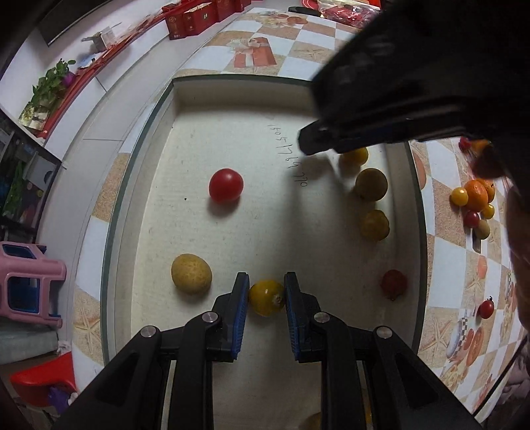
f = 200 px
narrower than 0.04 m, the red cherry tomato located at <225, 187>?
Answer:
Yes
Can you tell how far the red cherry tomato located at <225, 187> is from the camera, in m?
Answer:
0.124 m
